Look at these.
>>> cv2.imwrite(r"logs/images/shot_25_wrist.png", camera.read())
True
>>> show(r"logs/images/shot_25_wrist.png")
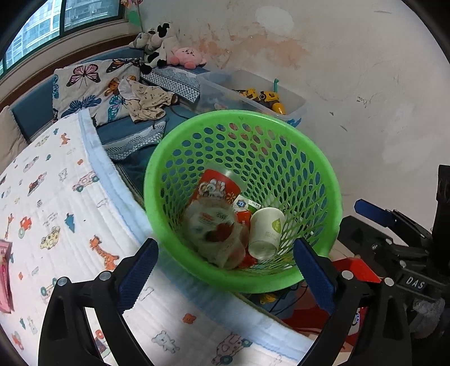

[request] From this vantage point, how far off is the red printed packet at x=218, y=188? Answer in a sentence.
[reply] The distance from the camera to the red printed packet at x=218, y=188 is 11.2 in.
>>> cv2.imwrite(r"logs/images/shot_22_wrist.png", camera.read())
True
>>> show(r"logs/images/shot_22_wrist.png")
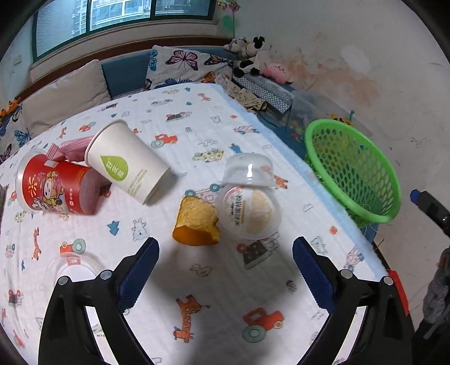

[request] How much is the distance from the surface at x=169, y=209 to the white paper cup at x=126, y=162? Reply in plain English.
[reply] Straight-line distance, the surface at x=169, y=209 to the white paper cup at x=126, y=162: 2.9 in.
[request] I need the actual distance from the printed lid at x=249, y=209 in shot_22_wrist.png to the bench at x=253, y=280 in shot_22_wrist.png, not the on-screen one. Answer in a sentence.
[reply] The distance from the printed lid at x=249, y=209 in shot_22_wrist.png to the bench at x=253, y=280 in shot_22_wrist.png is 3.0 in.
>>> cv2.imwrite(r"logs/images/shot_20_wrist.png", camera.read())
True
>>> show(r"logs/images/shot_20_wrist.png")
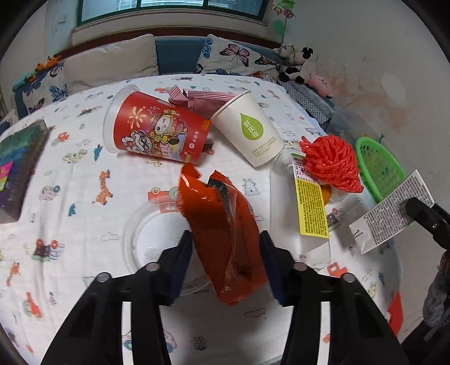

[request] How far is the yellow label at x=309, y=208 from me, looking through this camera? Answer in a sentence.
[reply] The yellow label at x=309, y=208 is at a depth of 5.7 in.
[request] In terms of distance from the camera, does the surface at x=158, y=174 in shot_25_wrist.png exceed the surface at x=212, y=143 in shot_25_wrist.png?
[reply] No.
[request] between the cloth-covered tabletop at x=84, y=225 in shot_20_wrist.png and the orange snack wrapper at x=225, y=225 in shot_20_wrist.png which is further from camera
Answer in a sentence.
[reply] Checking the cloth-covered tabletop at x=84, y=225 in shot_20_wrist.png against the orange snack wrapper at x=225, y=225 in shot_20_wrist.png, the farther from the camera turns out to be the cloth-covered tabletop.
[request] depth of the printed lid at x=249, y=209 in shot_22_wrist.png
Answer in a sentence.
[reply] The printed lid at x=249, y=209 in shot_22_wrist.png appears at a camera distance of 7.1 in.
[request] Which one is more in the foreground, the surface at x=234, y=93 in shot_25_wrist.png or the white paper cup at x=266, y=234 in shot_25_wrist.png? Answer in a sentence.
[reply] The nearer to the camera, of the surface at x=234, y=93 in shot_25_wrist.png and the white paper cup at x=266, y=234 in shot_25_wrist.png, is the white paper cup at x=266, y=234 in shot_25_wrist.png.
